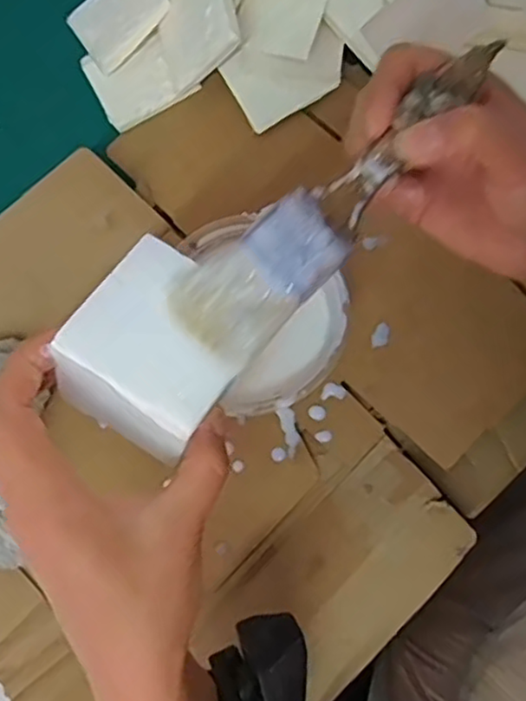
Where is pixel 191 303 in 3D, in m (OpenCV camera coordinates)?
(-0.029, -0.019, 0.268)

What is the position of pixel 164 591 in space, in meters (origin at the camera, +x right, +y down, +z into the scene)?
(-0.038, 0.092, 0.259)

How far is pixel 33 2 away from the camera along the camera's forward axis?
0.58m

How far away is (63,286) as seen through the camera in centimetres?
45.7

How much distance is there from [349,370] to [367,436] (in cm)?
4.4

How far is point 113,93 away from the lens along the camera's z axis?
0.47 metres

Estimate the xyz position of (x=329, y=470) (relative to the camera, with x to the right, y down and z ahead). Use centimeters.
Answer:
(4.1, 7.4, 40.9)

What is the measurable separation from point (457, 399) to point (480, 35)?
261mm

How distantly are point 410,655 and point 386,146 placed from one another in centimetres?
38.4

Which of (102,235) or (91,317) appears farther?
(102,235)

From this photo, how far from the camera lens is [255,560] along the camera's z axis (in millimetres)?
405

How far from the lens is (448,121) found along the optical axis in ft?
0.82

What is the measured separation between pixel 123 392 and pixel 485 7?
0.37m

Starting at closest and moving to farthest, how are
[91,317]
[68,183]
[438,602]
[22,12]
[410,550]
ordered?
[91,317] < [410,550] < [68,183] < [438,602] < [22,12]

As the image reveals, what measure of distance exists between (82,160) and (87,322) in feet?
0.67

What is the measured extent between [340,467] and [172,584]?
0.559 ft

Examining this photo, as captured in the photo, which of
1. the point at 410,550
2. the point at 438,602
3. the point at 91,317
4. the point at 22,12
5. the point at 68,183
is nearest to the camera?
the point at 91,317

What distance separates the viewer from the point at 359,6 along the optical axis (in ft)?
1.41

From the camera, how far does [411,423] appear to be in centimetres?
40.9

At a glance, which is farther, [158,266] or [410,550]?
[410,550]

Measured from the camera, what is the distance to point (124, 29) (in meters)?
0.47

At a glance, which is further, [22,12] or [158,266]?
[22,12]

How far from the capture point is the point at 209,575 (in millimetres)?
405
